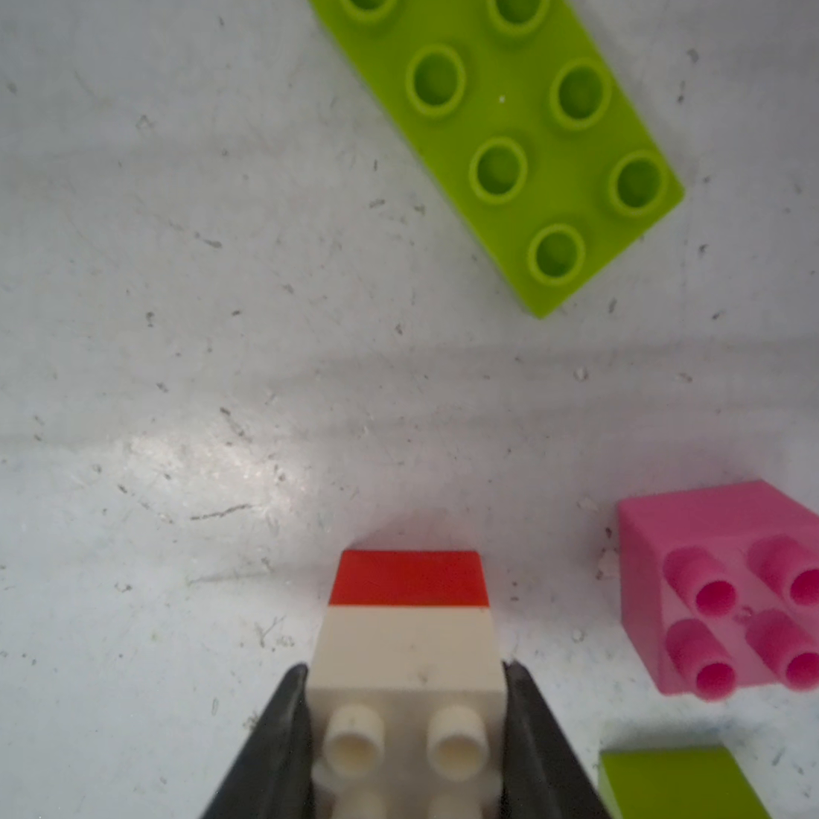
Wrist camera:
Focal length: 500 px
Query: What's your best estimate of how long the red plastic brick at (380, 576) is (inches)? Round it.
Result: 1 inch
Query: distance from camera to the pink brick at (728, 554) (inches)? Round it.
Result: 3 inches
